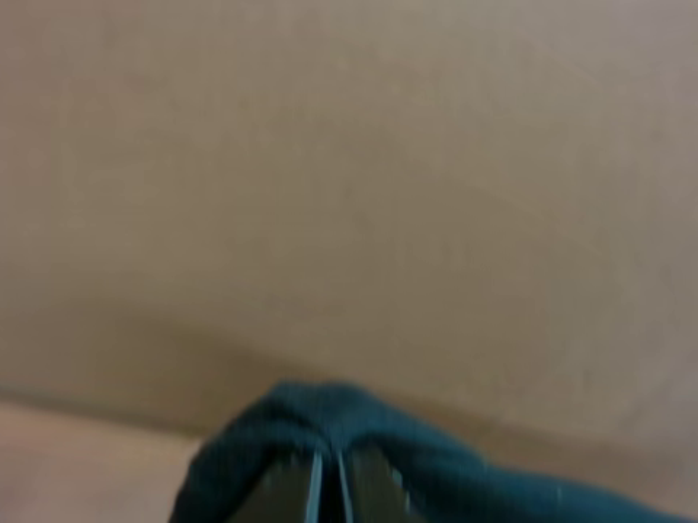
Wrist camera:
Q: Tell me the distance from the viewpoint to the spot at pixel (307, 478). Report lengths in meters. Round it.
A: Maybe 0.06 meters.
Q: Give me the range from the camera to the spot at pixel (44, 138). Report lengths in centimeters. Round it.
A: Looks like 32 centimeters.
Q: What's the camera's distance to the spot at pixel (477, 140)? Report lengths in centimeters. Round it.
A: About 32 centimeters.
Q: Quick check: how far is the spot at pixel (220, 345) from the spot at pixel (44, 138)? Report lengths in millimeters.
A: 221 millimeters
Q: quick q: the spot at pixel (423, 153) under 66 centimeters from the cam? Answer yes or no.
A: Yes.
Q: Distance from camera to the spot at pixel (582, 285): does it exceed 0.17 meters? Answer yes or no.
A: Yes.
